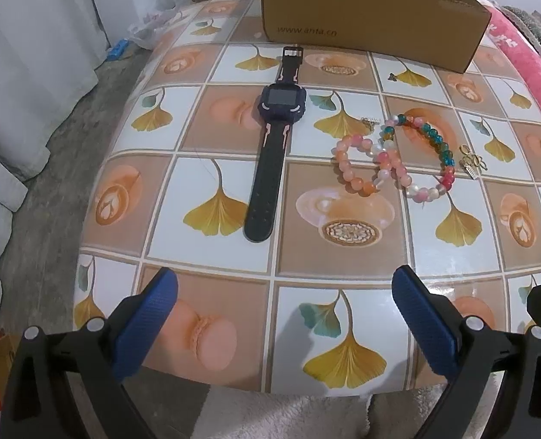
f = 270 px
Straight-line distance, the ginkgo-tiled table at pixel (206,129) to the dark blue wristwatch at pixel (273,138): 7 centimeters.
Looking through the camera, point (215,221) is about 20 centimeters away.
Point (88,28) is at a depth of 91 centimeters.
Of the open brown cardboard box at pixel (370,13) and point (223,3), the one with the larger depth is point (223,3).
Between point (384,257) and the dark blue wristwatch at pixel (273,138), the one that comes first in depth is point (384,257).
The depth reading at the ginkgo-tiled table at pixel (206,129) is 23 centimeters.
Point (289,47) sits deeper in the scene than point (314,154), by 5 centimeters.
